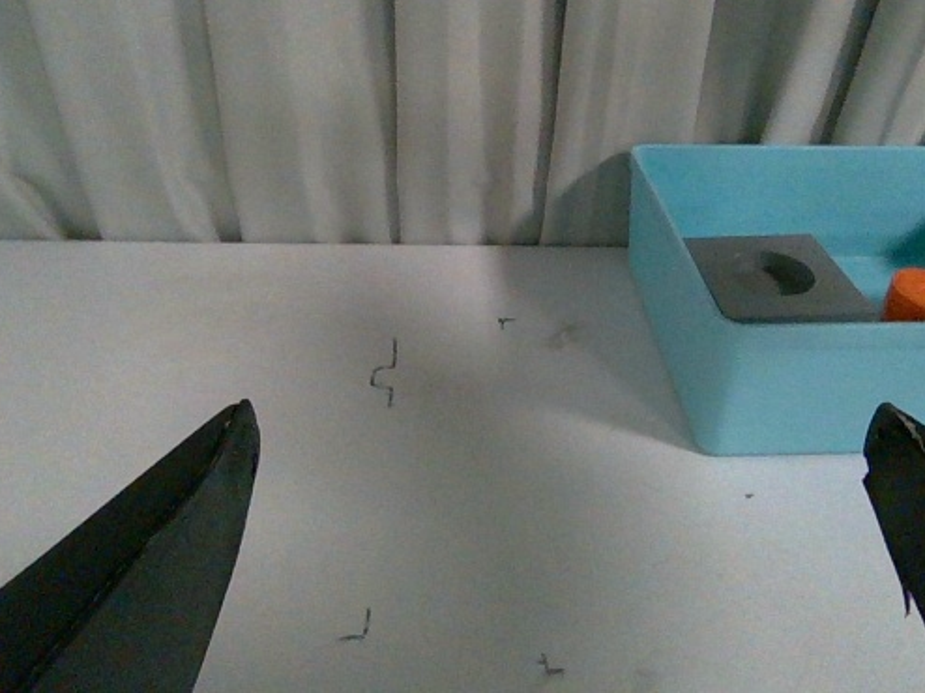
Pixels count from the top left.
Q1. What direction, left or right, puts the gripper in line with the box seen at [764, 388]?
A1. right

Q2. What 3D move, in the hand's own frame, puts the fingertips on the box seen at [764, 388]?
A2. 148 mm to the right, 198 mm down and 240 mm forward

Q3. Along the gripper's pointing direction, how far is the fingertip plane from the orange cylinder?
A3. 302 mm

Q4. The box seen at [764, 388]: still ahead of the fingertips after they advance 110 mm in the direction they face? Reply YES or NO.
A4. YES

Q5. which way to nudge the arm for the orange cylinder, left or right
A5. right

